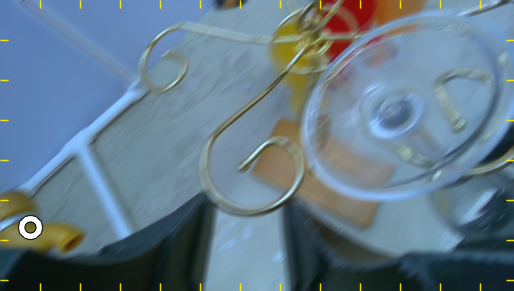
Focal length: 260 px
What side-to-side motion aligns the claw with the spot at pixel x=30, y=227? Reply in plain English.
About 18.1 cm to the left, I think.
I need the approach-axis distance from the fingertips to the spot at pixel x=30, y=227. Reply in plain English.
1.2 cm more.
